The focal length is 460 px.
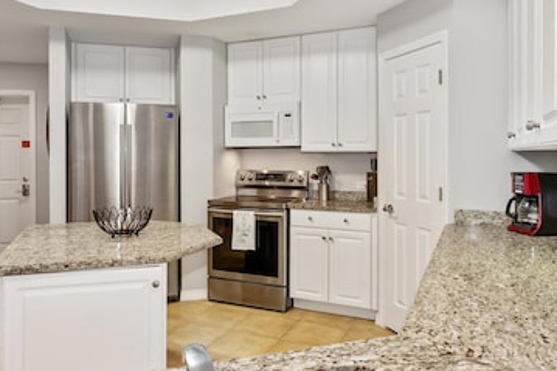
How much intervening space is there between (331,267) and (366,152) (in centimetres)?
109

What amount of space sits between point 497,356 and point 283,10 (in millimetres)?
2853

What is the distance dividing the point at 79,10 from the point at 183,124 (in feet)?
4.02

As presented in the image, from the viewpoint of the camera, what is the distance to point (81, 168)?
3.71 metres

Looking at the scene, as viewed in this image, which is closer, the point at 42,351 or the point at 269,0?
the point at 42,351

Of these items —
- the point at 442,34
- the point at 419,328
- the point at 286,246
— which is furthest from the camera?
the point at 286,246

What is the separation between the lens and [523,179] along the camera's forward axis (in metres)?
2.49

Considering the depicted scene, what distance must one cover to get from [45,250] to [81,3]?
2.02 metres

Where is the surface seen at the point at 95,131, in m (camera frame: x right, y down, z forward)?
(-1.53, -0.46, 3.73)

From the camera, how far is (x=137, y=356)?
6.54 ft

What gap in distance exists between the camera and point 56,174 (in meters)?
3.70

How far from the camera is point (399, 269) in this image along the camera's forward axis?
3.32m

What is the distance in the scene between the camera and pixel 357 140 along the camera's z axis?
380 centimetres

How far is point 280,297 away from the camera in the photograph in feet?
12.3

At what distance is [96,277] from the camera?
6.24 ft

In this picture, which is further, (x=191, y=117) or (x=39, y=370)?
(x=191, y=117)

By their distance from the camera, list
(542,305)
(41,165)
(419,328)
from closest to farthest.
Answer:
1. (419,328)
2. (542,305)
3. (41,165)

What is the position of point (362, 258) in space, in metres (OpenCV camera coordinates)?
(0.63, 0.55, 3.58)

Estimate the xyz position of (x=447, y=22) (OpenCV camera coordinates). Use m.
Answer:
(1.03, -1.00, 2.83)

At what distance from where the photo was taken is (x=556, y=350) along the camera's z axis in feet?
3.15

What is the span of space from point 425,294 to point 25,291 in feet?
5.02

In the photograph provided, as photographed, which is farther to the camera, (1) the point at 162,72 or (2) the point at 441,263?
(1) the point at 162,72

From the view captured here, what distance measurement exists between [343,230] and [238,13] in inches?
72.3
